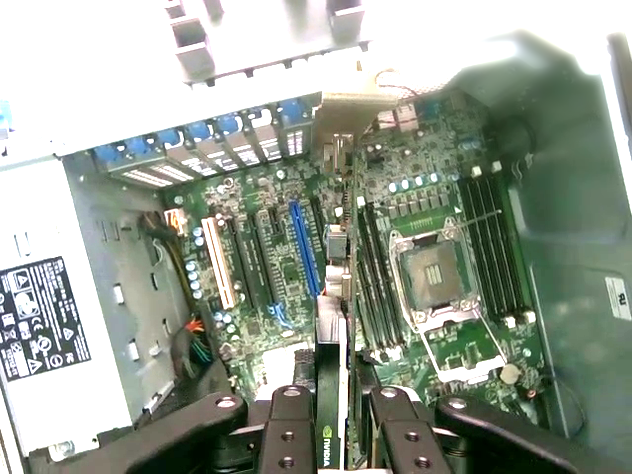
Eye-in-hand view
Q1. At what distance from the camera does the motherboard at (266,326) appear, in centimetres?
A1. 37.4

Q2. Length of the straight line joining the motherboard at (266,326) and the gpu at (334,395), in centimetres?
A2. 25.3

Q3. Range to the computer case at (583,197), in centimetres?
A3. 28.0

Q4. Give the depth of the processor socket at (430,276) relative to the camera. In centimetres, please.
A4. 37.7

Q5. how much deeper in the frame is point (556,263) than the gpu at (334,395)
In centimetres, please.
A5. 20.6

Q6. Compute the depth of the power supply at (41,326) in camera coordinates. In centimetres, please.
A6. 22.5

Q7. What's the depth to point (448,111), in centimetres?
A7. 37.6

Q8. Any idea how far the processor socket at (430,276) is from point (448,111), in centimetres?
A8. 16.1

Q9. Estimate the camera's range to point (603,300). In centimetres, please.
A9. 28.9

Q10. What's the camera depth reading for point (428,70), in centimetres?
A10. 24.4

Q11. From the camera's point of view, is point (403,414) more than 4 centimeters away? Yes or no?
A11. Yes

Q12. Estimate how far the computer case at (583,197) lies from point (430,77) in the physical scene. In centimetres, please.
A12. 14.1

